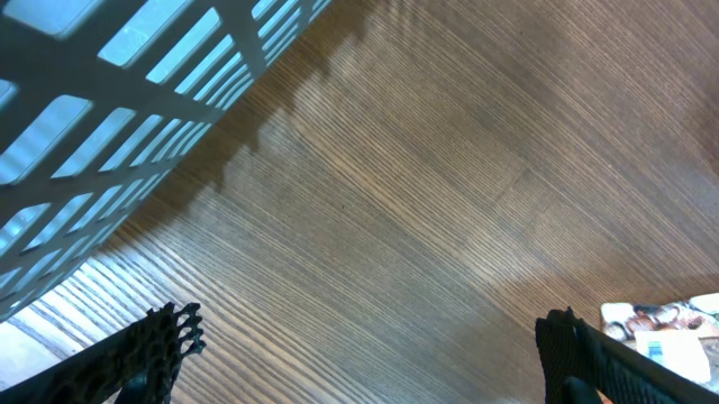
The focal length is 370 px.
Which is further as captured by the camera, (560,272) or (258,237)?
(560,272)

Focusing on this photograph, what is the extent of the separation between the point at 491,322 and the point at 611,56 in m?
0.239

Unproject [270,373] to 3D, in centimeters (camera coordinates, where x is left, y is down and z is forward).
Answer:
(7.1, 13.4, 28.5)

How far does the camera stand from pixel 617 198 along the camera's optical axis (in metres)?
0.307

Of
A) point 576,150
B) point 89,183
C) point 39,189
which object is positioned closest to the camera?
point 39,189

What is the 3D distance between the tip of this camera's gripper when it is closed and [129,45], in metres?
0.089

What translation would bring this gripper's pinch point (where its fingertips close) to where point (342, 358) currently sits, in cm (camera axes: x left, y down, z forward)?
(1.3, 9.1, 19.6)

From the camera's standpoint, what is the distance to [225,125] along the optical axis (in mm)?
263

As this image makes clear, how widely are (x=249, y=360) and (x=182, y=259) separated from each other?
9.4 centimetres

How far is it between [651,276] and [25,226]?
420 millimetres

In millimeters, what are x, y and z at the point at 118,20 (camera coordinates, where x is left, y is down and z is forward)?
(50, -38, 74)

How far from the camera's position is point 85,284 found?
0.262 metres

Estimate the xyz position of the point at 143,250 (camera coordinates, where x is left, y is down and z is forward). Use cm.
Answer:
(15.8, 3.5, 26.4)

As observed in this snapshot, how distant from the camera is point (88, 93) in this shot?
85 millimetres

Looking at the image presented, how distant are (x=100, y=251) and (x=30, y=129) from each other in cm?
22.4

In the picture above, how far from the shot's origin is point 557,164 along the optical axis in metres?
0.297

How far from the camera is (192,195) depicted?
0.869ft

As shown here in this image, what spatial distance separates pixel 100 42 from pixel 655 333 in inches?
16.08

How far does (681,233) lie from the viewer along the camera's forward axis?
318 mm

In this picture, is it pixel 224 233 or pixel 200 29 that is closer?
pixel 200 29

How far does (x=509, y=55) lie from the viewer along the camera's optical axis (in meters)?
0.283

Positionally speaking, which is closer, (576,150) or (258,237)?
(258,237)

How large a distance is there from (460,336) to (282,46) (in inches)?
10.22

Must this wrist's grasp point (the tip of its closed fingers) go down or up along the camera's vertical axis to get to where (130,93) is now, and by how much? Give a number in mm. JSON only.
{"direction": "up", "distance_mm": 65}

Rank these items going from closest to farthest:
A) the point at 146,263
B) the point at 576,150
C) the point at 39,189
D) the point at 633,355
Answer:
1. the point at 633,355
2. the point at 39,189
3. the point at 146,263
4. the point at 576,150

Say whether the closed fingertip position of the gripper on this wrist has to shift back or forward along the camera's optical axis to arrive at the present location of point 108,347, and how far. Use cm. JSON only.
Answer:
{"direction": "back", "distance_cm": 2.3}

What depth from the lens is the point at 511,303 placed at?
0.998ft
